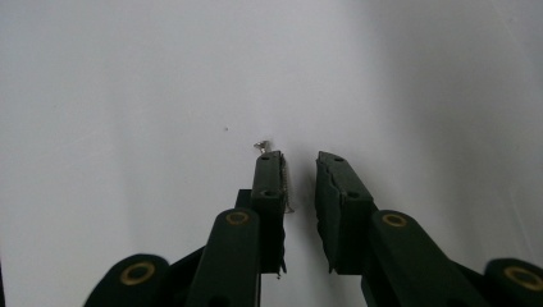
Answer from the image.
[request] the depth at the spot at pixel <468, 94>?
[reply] The range from the camera to the spot at pixel <468, 94> is 11.3cm.
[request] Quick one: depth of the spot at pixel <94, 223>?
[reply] The range from the camera to the spot at pixel <94, 223> is 13.7cm.
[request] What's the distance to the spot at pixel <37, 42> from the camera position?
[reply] The camera sees the spot at pixel <37, 42> at a depth of 16.2cm.
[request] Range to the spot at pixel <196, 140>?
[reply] Along the camera's viewing axis, the spot at pixel <196, 140> is 13.3cm out.
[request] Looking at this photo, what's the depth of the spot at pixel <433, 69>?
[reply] The camera sees the spot at pixel <433, 69> at a depth of 11.7cm.
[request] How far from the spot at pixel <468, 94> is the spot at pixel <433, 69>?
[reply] Going straight from the spot at pixel <433, 69> to the spot at pixel <468, 94> covers 1.7cm.
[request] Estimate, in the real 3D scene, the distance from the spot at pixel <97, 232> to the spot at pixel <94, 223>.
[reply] distance from the spot at pixel <97, 232> to the spot at pixel <94, 223> is roughly 0.5cm
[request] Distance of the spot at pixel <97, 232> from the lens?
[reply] The distance from the camera to the spot at pixel <97, 232> is 13.5cm.
